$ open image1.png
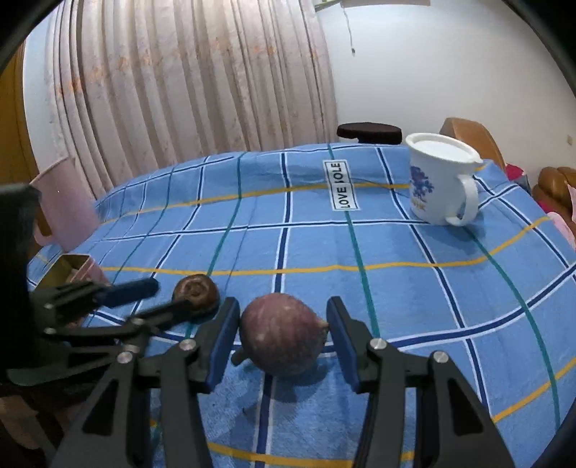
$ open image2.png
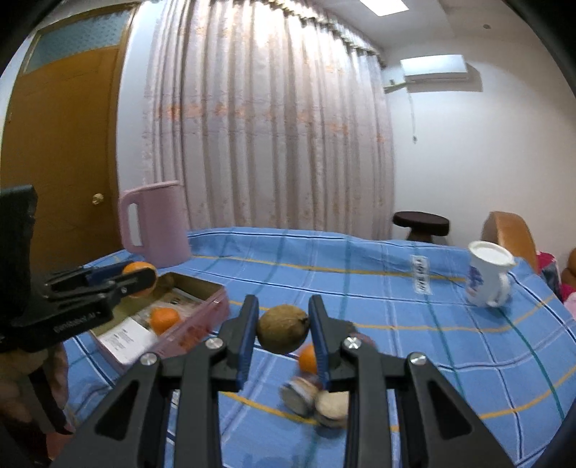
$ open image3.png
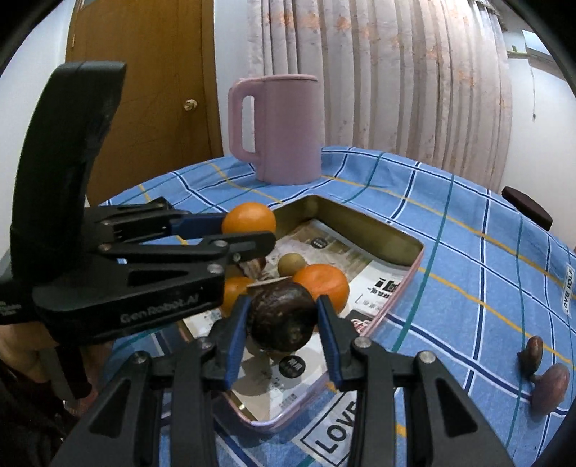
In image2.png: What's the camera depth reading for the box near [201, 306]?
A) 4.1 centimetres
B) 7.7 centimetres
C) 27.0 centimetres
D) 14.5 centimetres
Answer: C
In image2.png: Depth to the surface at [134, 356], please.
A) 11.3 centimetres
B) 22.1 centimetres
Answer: B
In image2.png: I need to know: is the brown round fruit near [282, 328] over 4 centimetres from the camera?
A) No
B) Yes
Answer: B
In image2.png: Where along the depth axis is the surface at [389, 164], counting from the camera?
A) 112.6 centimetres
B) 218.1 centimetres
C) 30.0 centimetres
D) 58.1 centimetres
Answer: B
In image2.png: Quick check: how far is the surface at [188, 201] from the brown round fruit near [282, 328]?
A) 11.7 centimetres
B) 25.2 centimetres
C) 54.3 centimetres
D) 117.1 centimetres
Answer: D
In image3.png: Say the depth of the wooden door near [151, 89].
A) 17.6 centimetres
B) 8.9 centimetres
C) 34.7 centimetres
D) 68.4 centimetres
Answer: D
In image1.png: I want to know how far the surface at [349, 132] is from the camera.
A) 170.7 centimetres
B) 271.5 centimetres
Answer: A
